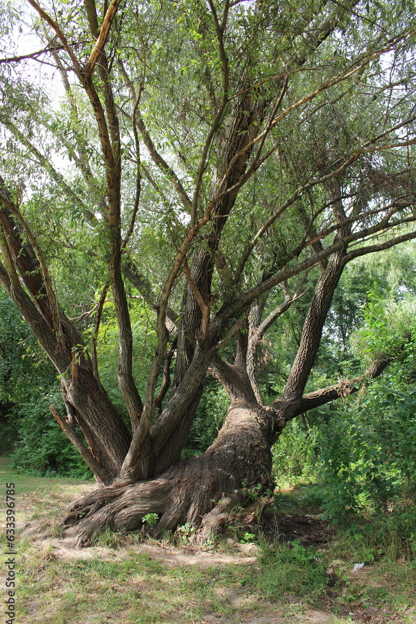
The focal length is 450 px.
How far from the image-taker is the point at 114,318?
6.17 meters

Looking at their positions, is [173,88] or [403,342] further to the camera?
[403,342]

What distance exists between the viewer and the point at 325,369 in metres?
13.7

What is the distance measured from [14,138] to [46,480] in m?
5.80

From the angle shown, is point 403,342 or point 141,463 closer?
point 141,463

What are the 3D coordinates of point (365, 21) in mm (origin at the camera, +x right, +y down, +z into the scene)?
(1217, -2240, 3455)

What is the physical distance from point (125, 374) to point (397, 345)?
4.08m

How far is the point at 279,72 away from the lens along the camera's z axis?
13.2ft

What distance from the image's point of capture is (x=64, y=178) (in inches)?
190

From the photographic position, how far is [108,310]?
18.9 feet

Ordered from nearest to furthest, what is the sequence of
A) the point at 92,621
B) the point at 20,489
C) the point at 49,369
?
the point at 92,621 < the point at 20,489 < the point at 49,369

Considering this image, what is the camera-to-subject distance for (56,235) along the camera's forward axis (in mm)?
4594

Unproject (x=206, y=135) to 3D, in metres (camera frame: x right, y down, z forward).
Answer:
(-0.02, -1.94, 4.94)

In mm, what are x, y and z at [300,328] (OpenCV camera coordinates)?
(2821, 511, 13625)

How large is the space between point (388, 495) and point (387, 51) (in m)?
4.07

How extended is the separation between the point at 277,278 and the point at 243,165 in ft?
4.48

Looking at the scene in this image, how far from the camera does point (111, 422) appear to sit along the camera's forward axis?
5231 mm

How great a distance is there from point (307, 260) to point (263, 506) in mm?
2716

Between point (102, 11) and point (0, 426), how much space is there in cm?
1132

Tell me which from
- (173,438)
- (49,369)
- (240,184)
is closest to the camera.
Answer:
(240,184)

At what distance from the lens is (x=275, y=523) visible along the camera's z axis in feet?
15.6

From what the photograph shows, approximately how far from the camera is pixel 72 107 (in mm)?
5147
